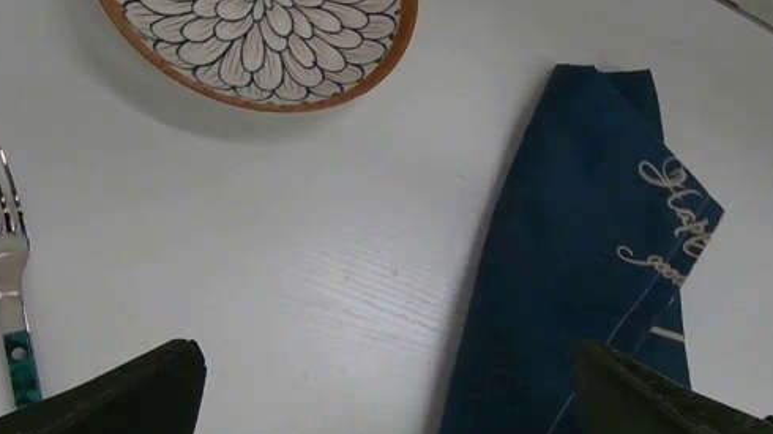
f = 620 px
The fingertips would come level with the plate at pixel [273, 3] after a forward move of 32.5 cm.
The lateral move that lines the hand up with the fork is 21.9 cm to the left.
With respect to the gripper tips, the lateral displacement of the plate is 8.4 cm to the left.
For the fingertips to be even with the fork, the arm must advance 15.6 cm.
